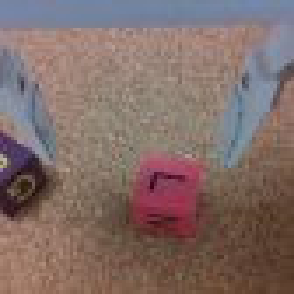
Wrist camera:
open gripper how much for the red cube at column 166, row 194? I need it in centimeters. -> Probably around 3.1 cm.
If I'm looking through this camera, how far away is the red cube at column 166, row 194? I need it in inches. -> It's roughly 8.1 in from the lens.
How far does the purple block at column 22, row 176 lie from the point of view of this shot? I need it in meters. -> Depth: 0.227 m.
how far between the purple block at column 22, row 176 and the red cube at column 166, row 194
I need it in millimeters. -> Close to 90 mm.
